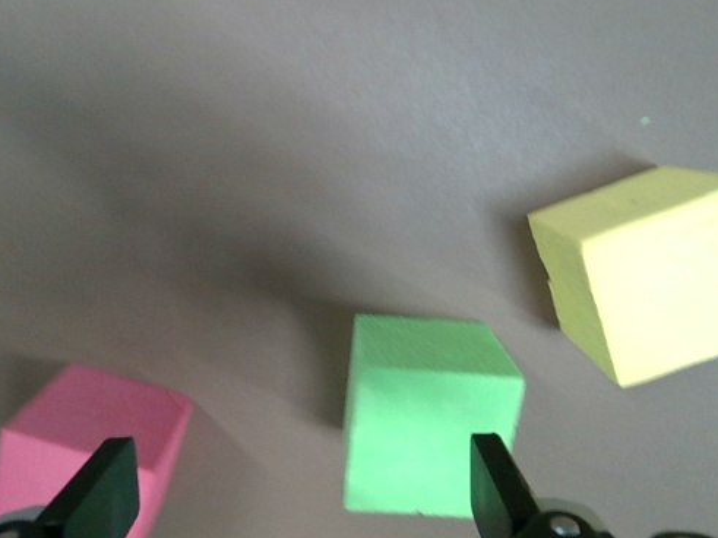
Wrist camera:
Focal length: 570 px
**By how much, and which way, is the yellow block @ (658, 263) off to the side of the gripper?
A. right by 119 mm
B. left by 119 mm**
A.

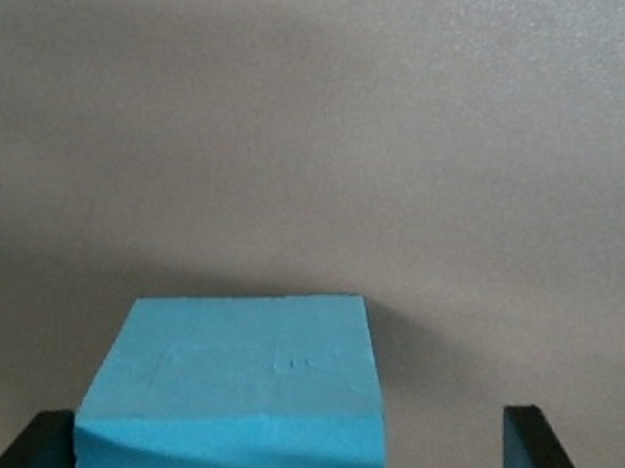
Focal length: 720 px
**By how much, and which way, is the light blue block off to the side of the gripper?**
left by 11 mm

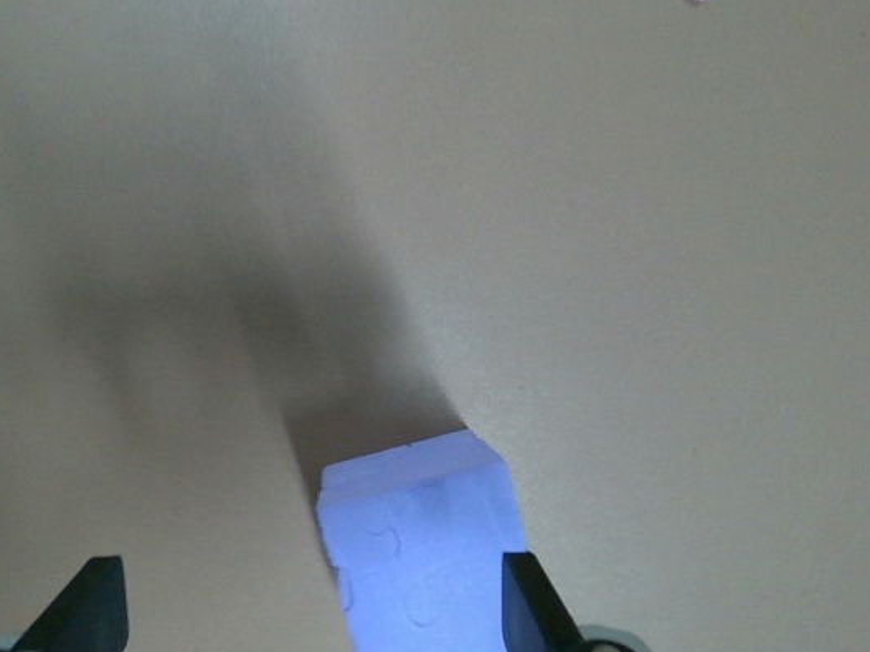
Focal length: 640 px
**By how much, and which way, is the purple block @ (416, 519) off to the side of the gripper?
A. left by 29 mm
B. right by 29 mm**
B.

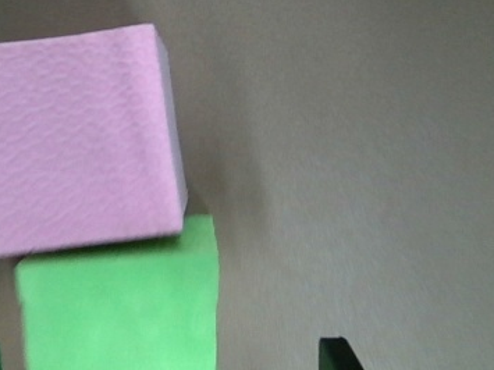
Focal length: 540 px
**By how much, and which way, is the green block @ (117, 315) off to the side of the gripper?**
left by 12 mm

